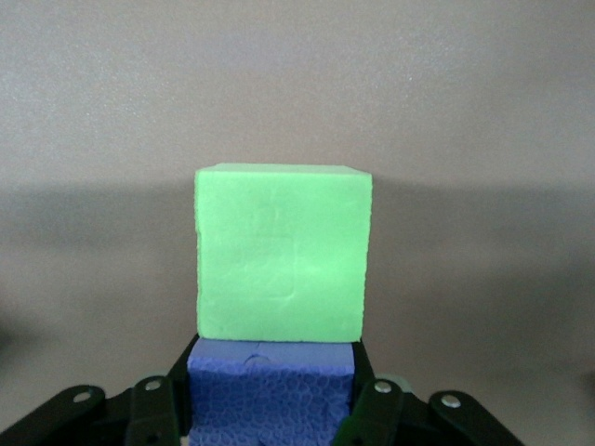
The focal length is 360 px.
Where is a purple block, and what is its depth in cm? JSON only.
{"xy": [272, 395], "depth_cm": 12.0}
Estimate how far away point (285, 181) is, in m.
0.116
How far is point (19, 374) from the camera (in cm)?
19.3
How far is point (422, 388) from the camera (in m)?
0.201
